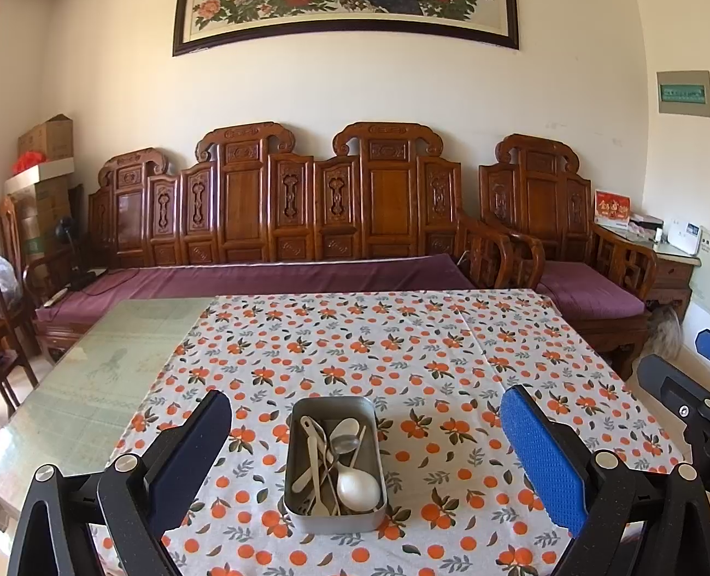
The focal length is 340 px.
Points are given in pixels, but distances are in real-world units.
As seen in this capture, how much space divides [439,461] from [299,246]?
1287 mm

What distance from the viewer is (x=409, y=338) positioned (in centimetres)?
74.9

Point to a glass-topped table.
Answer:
(94, 362)

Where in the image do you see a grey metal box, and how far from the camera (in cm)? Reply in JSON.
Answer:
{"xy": [333, 518], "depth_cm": 31.2}

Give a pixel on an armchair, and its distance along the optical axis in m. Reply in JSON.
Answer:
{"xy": [559, 231], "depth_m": 1.543}

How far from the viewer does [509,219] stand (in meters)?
1.55

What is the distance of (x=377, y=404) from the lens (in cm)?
55.7

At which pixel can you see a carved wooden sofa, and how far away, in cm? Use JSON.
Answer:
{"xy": [286, 220], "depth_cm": 155.8}

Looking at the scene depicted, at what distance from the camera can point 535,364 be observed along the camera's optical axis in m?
0.64

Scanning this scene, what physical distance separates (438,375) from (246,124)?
58.26 inches

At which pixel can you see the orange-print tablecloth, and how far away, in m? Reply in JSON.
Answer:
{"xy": [422, 351], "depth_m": 0.698}

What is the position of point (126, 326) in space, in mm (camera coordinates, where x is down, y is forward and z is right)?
(104, 796, -654)

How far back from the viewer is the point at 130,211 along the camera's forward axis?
1546 mm

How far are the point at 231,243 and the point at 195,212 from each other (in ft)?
0.86

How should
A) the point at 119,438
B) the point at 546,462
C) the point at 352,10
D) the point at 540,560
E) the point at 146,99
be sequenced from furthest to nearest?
the point at 146,99 > the point at 352,10 > the point at 119,438 > the point at 540,560 > the point at 546,462

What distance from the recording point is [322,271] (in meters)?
1.44

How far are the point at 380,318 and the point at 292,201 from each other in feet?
3.05

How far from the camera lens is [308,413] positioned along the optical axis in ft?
1.66

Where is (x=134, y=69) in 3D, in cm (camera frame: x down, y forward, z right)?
(-125.2, 129.5, -126.7)

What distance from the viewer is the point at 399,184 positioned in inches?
60.16

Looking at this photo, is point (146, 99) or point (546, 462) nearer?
point (546, 462)

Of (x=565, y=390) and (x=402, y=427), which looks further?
(x=565, y=390)
